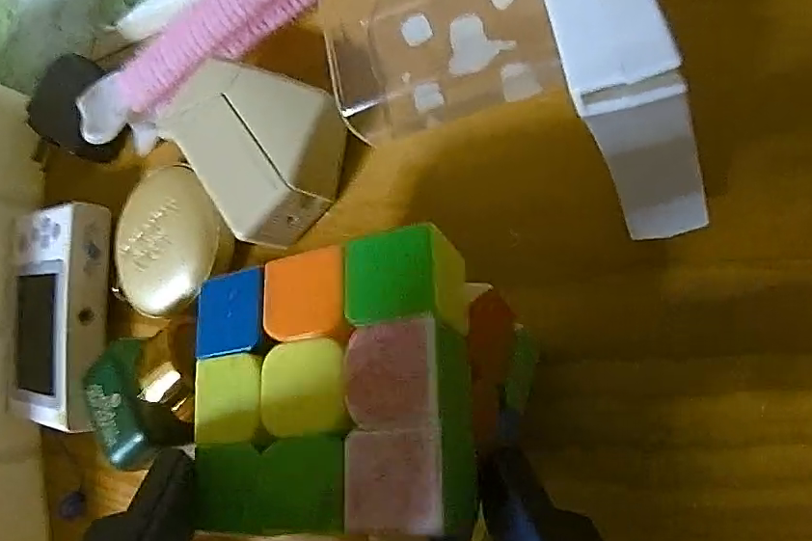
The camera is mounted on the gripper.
### For a two-finger grasp, how wide is the colourful puzzle cube at x=400, y=274? No need to be exact.
I'd say 2 centimetres.

### I'm curious how wide the multicoloured puzzle cube at x=331, y=362 is. No need to be exact.
Just about 5 centimetres.

